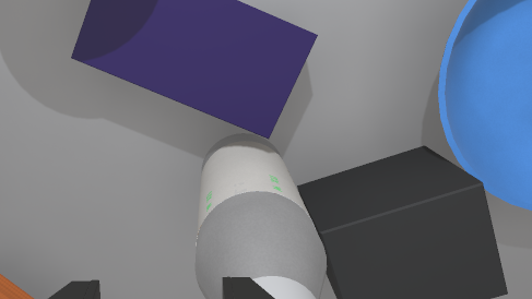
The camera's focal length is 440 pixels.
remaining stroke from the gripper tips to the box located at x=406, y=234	81mm.
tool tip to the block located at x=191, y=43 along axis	102mm.
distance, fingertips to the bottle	48mm.
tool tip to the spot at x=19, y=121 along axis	144mm.
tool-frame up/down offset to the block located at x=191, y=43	Up by 53mm.
